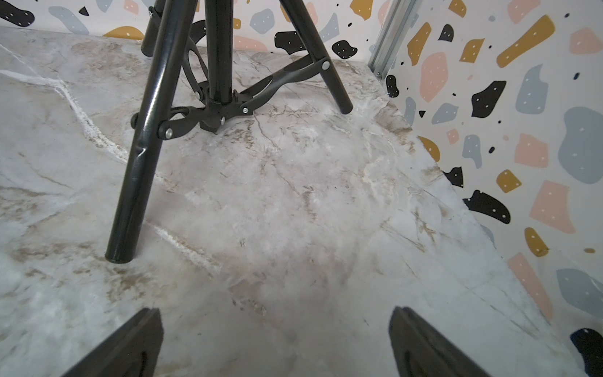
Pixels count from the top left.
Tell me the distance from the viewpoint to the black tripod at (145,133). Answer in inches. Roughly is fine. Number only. 5
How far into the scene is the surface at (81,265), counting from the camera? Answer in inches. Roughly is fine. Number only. 6
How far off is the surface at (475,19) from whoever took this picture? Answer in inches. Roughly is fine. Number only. 12
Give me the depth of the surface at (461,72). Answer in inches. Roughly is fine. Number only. 13
